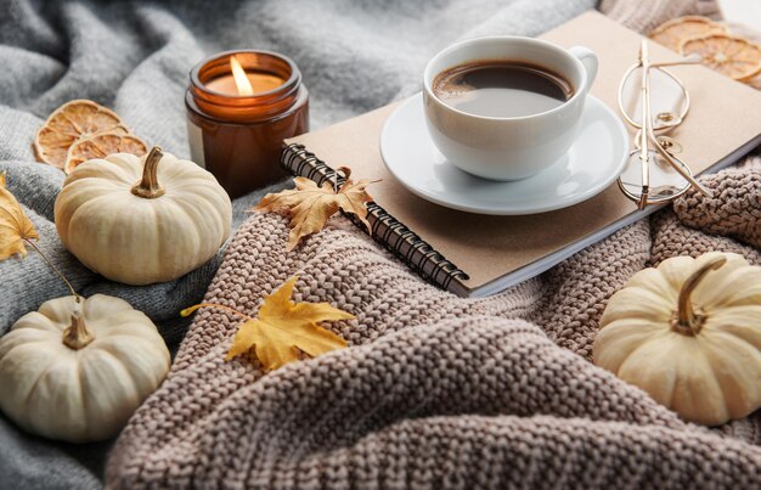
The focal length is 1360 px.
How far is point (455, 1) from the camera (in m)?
1.104
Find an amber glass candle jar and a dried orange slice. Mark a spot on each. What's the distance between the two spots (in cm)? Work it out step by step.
Amber glass candle jar: at (244, 116), depth ≈ 86.2 cm
Dried orange slice: at (72, 129), depth ≈ 91.6 cm
Offset in the image plane ≈ 12.2 cm
Depth offset = 91.6 - 86.2 = 5.4 cm
Distance = √(offset in the image plane² + depth offset²) = √(12.2² + 5.4²) = 13.3 cm
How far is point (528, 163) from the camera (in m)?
0.789
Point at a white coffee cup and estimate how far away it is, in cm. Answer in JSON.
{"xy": [508, 131], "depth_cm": 77.2}
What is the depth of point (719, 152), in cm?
85.3
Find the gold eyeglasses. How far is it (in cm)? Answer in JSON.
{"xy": [653, 128], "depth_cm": 86.6}
